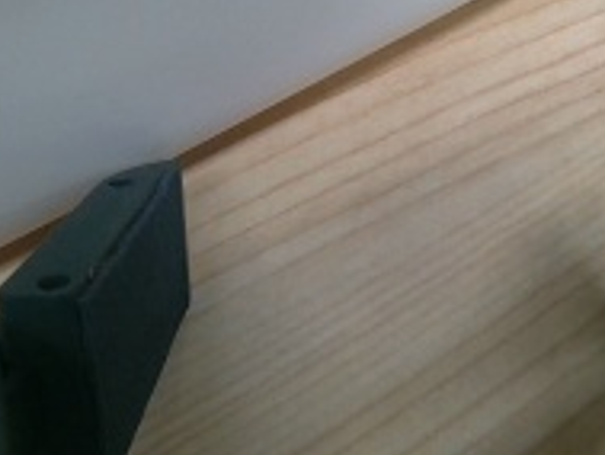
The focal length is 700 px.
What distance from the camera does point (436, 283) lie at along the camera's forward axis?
0.350ft

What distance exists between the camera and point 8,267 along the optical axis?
9.9cm

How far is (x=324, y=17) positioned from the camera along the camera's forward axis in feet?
0.332

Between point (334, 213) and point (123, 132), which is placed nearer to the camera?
point (123, 132)

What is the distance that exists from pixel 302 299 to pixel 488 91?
51mm

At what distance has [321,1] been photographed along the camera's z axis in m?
0.098

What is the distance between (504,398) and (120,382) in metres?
0.054

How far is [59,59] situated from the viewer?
0.262 feet

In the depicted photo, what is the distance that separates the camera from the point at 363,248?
11.0 centimetres

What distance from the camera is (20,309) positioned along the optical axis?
0.065m

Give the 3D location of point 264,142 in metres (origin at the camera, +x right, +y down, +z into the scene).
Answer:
(-0.006, -0.015, 0.119)

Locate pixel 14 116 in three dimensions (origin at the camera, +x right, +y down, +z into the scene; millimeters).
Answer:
(-35, -14, 85)

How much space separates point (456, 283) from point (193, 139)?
4.6cm

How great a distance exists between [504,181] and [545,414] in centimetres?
3.8

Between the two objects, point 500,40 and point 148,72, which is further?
point 500,40

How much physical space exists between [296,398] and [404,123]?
0.050 metres

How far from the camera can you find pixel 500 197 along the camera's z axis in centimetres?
11.3

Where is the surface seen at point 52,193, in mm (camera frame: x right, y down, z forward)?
(-33, -5, 94)

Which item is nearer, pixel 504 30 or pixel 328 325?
pixel 328 325

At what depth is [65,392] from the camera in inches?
2.66
